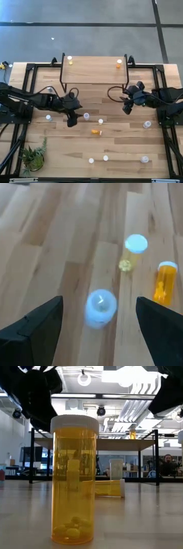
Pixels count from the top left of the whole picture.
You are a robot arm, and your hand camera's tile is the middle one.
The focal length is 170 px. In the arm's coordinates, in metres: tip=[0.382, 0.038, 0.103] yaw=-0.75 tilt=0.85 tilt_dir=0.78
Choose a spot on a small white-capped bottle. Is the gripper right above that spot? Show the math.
Small white-capped bottle: at (101, 308)
Where the gripper would land: (92, 334)
Gap right in the picture ≈ 0.006 m
Gap up in the picture ≈ 0.017 m
Picture right, in the arm's axes = (cos(yaw), sin(yaw)) = (cos(-0.75), sin(-0.75)) = (0.732, -0.682)
Picture up, in the arm's axes = (-sin(yaw), cos(yaw)) = (0.682, 0.732)
Move = gap right × picture right + gap up × picture up = 0.006 × (0.732, -0.682) + 0.017 × (0.682, 0.732) = (0.016, 0.008) m
Target = tip + move = (0.382, 0.038) + (0.016, 0.008) = (0.398, 0.046) m
Length of the move = √(0.016² + 0.008²) = 0.018 m
Lined up (within 0.02 m)? 0.018 < 0.02, so yes
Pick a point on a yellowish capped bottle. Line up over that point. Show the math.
Yellowish capped bottle: at (135, 247)
Where the gripper would land: (92, 334)
Gap right in the picture ≈ 0.051 m
Gap up in the picture ≈ 0.093 m
Picture right, in the arm's axes = (cos(yaw), sin(yaw)) = (cos(-0.75), sin(-0.75)) = (0.732, -0.682)
Picture up, in the arm's axes = (-sin(yaw), cos(yaw)) = (0.682, 0.732)
Move = gap right × picture right + gap up × picture up = 0.051 × (0.732, -0.682) + 0.093 × (0.682, 0.732) = (0.101, 0.033) m
Target = tip + move = (0.382, 0.038) + (0.101, 0.033) = (0.483, 0.071) m
Length of the move = √(0.101² + 0.033²) = 0.106 m
Lined up to begin with (within 0.02 m)? 0.106 ≥ 0.02, so no
